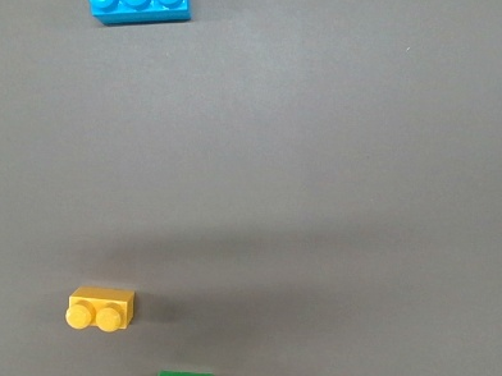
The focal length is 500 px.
From the image, the width of the yellow block is estimated at 0.065 metres.
The distance separating the yellow block @ (103, 307) and the blue three-stud brick @ (133, 0) is roughly 0.305 metres.
